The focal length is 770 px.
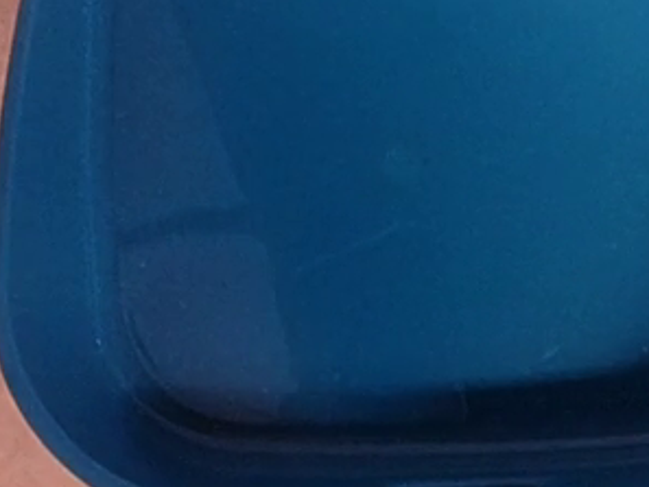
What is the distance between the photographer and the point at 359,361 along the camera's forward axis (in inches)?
4.06

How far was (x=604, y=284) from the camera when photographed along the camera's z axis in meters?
0.102

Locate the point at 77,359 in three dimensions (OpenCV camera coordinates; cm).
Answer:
(-3.2, 1.5, 9.7)

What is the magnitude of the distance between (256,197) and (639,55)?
59 millimetres

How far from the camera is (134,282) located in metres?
0.107

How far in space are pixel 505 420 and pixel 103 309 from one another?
5.6 cm

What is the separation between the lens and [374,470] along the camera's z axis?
0.093 meters

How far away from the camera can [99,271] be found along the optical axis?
105 mm

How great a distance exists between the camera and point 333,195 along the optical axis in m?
0.106

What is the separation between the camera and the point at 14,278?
0.087 metres

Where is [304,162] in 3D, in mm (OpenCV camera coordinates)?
(-3, -11, 106)

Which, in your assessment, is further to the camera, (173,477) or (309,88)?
(309,88)

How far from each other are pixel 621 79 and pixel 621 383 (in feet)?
0.143

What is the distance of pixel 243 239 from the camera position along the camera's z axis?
0.106 metres

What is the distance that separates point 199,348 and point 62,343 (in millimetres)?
20

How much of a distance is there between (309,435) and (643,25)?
7.6 cm

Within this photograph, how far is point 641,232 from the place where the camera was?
0.102m

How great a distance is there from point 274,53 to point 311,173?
0.018 meters

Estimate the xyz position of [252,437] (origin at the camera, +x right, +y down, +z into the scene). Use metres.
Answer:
(-0.010, 0.026, 0.103)
